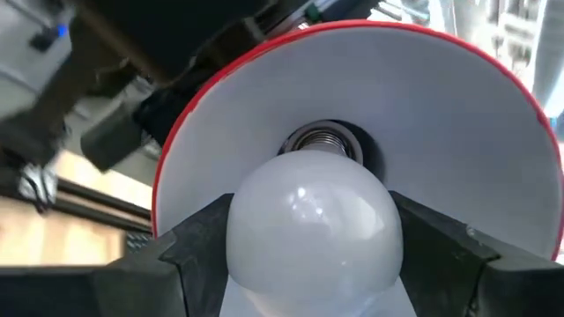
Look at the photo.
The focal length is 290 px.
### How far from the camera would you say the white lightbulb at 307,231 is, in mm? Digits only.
78

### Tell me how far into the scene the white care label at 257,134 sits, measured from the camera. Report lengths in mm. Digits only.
No white care label in this image.

